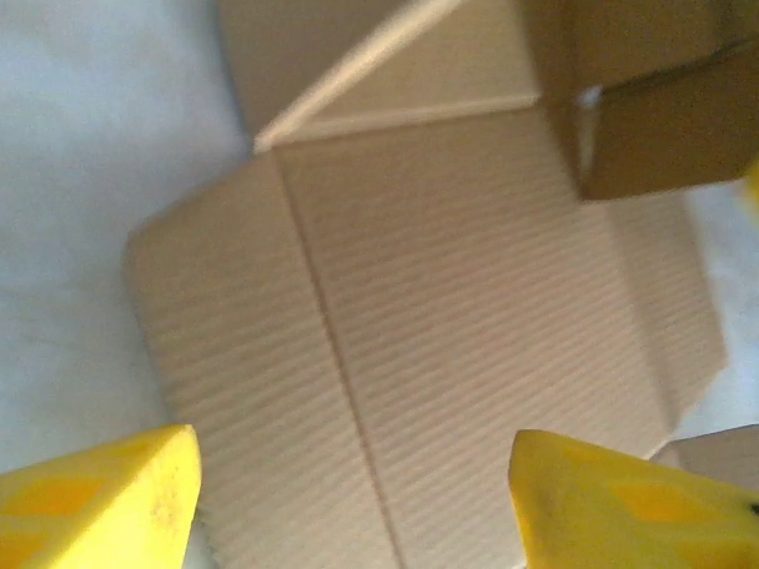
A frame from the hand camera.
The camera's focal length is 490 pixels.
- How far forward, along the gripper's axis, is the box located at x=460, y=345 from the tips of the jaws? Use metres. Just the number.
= 0.069
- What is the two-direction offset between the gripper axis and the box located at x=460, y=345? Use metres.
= 0.035 to the right, 0.022 down
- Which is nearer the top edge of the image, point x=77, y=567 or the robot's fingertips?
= the robot's fingertips
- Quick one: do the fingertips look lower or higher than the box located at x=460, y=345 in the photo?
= lower
